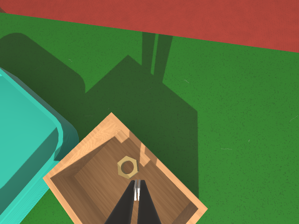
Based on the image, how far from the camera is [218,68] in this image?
208 mm

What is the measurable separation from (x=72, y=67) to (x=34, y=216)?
176mm

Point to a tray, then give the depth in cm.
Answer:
(102, 185), 17.9 cm

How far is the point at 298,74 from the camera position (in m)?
0.195

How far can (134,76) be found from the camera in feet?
0.714

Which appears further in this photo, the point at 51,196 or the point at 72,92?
the point at 72,92

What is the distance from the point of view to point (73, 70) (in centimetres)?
23.0

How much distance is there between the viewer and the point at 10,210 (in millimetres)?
154

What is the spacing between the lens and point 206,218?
0.162 meters

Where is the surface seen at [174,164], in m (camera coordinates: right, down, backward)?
(0.026, 0.055, -0.180)

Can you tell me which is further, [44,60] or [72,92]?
[44,60]

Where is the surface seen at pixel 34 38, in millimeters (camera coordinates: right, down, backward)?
(-168, -108, -256)

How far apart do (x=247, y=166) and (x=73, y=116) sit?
19.7 cm

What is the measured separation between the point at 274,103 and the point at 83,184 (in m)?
0.220

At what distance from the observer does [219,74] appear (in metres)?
0.205

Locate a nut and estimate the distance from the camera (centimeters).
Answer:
(121, 166), 17.5 centimeters

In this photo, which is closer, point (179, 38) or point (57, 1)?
point (179, 38)

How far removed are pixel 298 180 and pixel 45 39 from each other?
1.135 ft

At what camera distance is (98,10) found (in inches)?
54.40
